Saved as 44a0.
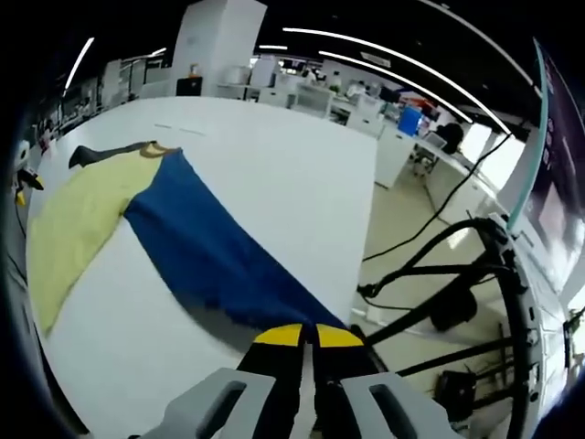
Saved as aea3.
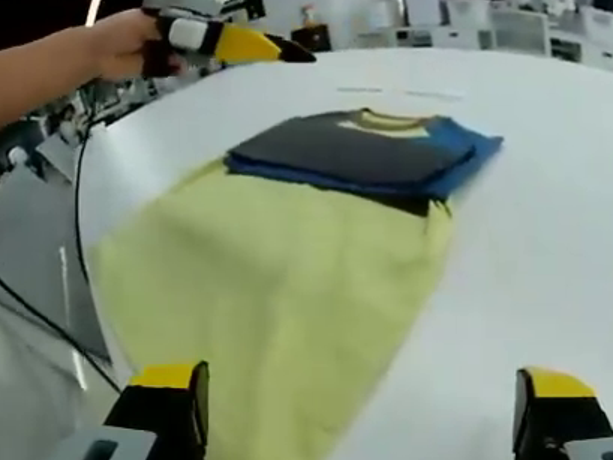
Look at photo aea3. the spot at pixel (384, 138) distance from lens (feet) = 1
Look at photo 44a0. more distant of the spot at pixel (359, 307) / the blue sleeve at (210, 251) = spot at pixel (359, 307)
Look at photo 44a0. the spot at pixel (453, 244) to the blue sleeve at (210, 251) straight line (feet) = 8
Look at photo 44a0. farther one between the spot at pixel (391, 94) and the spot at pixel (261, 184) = spot at pixel (391, 94)
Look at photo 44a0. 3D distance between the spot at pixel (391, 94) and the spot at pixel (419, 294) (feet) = 18
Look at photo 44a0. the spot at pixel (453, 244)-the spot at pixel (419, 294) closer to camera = spot at pixel (419, 294)
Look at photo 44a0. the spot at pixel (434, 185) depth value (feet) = 8
